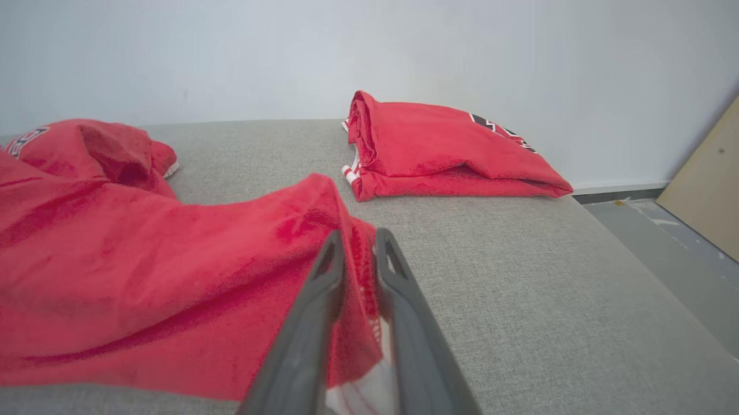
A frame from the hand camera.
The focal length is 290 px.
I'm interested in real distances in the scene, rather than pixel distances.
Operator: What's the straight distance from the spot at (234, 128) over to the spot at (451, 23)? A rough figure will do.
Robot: About 40 centimetres
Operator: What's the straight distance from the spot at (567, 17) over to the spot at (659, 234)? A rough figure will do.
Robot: About 62 centimetres
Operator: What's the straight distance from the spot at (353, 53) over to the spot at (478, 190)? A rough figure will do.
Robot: About 37 centimetres
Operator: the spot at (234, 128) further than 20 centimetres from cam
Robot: Yes
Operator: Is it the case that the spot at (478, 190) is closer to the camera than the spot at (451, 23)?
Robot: Yes
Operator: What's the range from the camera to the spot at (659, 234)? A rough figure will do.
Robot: About 72 centimetres
